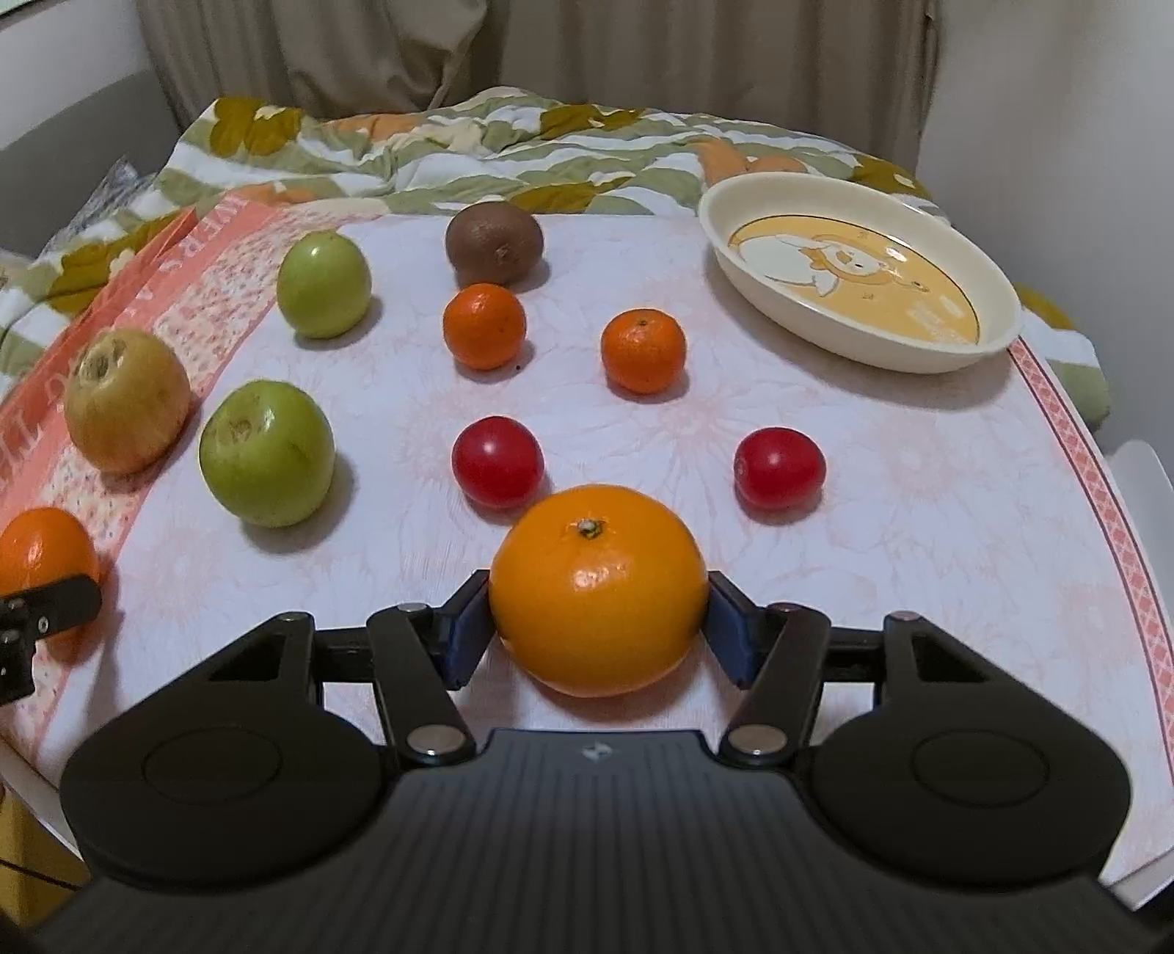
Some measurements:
In 'the larger orange at <596, 581> is ___ the camera than the kiwi', which phrase, closer to or farther from, would make the sentence right? Answer: closer to
Were the two exactly the same model, which would appear bigger in this gripper's view, the kiwi or the larger orange at <596, 581>? Answer: the larger orange
Using the usual image convention with the origin at the top-left corner, which has a greater row index: the larger orange at <596, 581> or the kiwi? Answer: the larger orange
